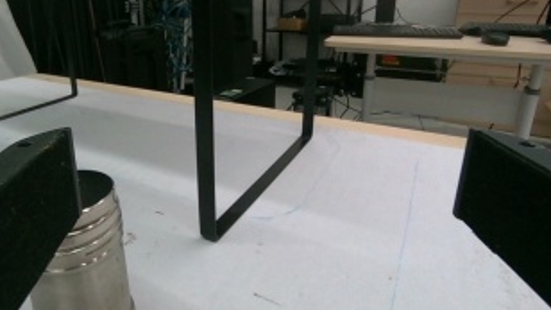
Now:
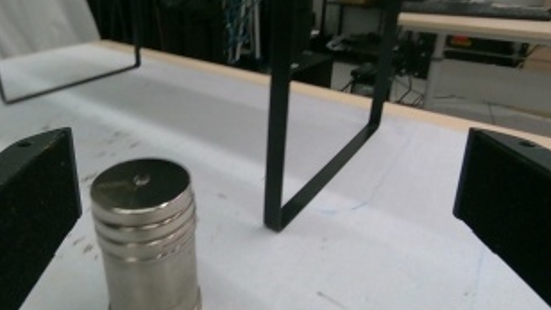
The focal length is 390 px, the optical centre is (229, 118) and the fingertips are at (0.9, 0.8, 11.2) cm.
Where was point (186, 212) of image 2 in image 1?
[111, 217]
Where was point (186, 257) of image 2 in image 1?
[114, 264]
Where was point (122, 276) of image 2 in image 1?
[47, 291]
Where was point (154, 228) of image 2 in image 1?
[78, 234]
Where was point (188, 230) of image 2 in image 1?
[114, 236]
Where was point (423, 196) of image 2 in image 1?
[351, 196]
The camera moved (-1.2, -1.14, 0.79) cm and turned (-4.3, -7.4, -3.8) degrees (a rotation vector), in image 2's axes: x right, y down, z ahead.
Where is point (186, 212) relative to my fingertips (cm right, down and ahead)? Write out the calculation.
In image 1: (111, 217)
Lens distortion: small
Without the rotation = (111, 217) rotated by (4.3, 7.4, 3.8) degrees = (161, 178)
Disparity in y = 178 - 212 = -34 px
Pixels from centre = 178 - 118 = 60 px
Depth = (focal length * move down - pixels from centre * move ahead) / disparity = (390 * (-1.14) - 60 * 0.79) / (-34) = (-444.6 - 47.4) / (-34) = -492 / (-34) = 14.5 cm
Right of the camera = (x - centre x) * depth / focal length = (186 - 229) * 14.5 / 390 = -1.6 cm
Down from the camera = (y - centre y) * depth / focal length = (212 - 118) * 14.5 / 390 = 3.5 cm
From the fingertips = (right, down, depth) - fingertips = (-1.6, 3.5, 14.5) - (0.9, 0.8, 11.2) = (-2.5, 2.7, 3.3) cm
Between the fingers? no
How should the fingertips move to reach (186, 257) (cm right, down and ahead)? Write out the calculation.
In image 1: (114, 264)
Lens distortion: small
Without the rotation = (114, 264) rotated by (4.3, 7.4, 3.8) degrees = (161, 222)
Disparity in y = 222 - 257 = -35 px
Pixels from centre = 222 - 118 = 104 px
Depth = (focal length * move down - pixels from centre * move ahead) / disparity = (390 * (-1.14) - 104 * 0.79) / (-35) = (-444.6 - 82.16) / (-35) = -526.76 / (-35) = 15.1 cm
Right of the camera = (x - centre x) * depth / focal length = (186 - 229) * 15.1 / 390 = -1.7 cm
Down from the camera = (y - centre y) * depth / focal length = (257 - 118) * 15.1 / 390 = 5.4 cm
From the fingertips = (right, down, depth) - fingertips = (-1.7, 5.4, 15.1) - (0.9, 0.8, 11.2) = (-2.6, 4.6, 3.9) cm
Between the fingers? no
